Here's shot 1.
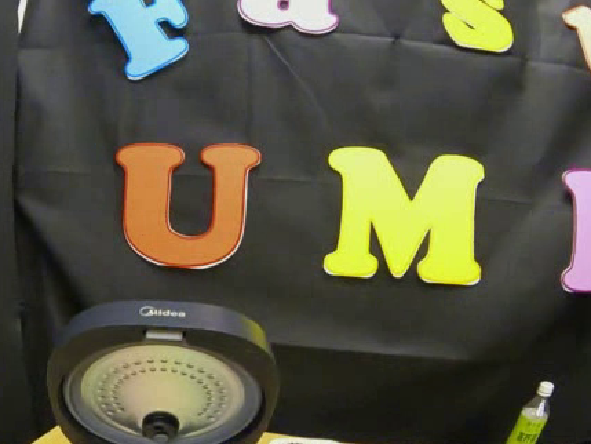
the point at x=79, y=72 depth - 878mm
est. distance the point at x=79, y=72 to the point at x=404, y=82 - 719mm
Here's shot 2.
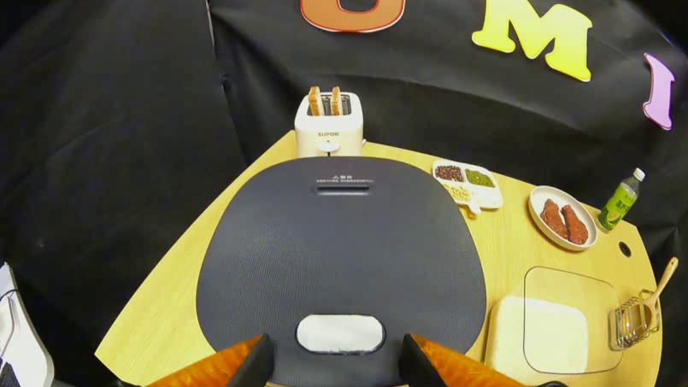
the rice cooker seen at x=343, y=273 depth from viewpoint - 170mm
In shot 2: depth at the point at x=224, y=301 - 152mm
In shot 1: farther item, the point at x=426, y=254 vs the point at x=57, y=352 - The point at x=426, y=254
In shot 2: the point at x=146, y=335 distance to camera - 253mm
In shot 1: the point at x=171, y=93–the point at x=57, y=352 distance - 739mm
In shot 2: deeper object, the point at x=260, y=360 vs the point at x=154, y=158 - The point at x=154, y=158
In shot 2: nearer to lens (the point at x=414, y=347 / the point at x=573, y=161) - The point at x=414, y=347
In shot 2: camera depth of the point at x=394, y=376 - 116mm
